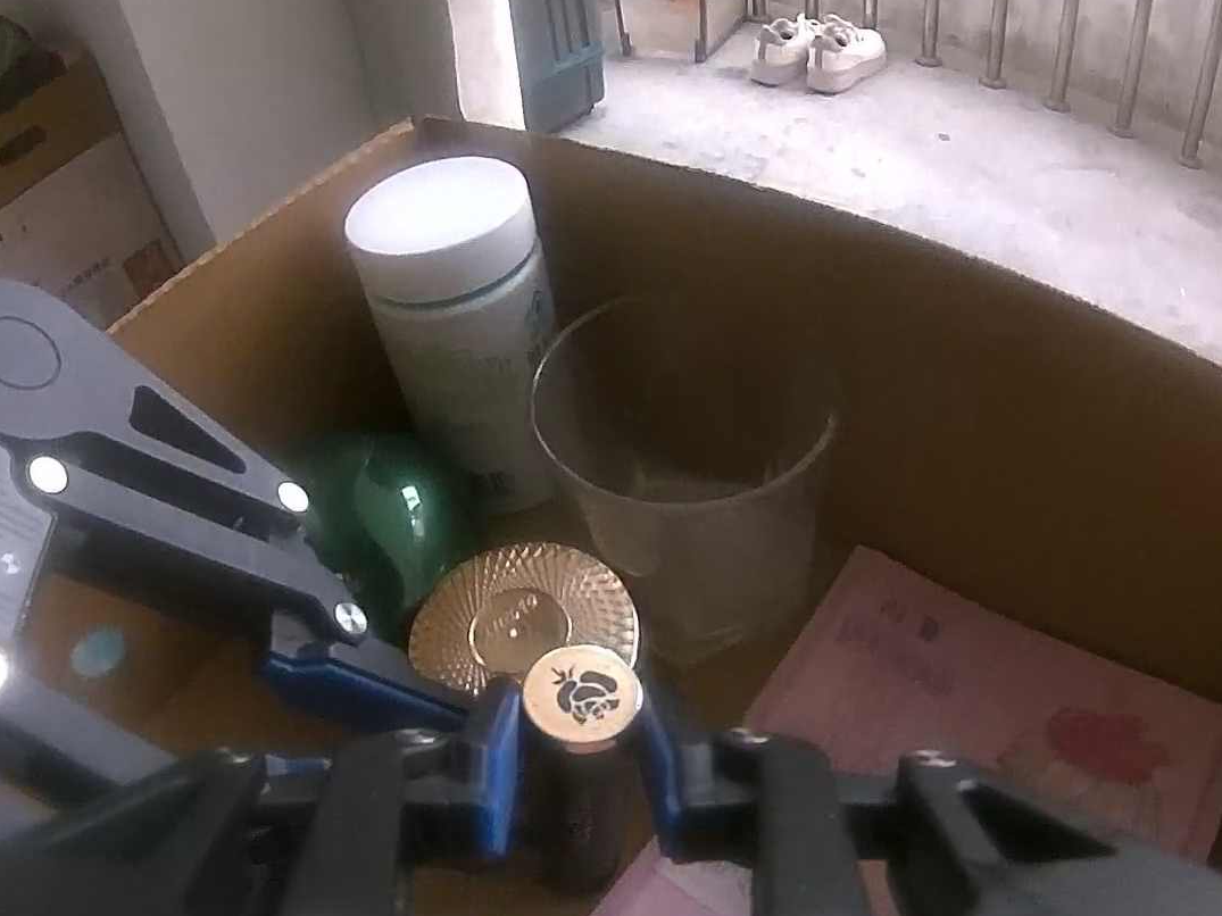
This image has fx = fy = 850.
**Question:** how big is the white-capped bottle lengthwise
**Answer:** 0.116 m

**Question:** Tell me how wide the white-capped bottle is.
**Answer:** 0.052 m

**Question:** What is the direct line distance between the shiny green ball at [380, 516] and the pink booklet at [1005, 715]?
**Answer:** 0.190 m

